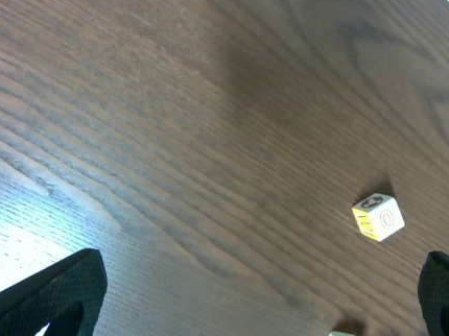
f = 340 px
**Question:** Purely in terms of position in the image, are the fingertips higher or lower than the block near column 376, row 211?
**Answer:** In the image, the fingertips appear lower than the block near column 376, row 211.

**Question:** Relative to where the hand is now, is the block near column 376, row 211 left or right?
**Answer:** It's right for the block near column 376, row 211.

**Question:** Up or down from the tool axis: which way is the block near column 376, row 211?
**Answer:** It's down.

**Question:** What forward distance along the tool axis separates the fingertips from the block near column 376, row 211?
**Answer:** That'd be 17.8 centimeters.

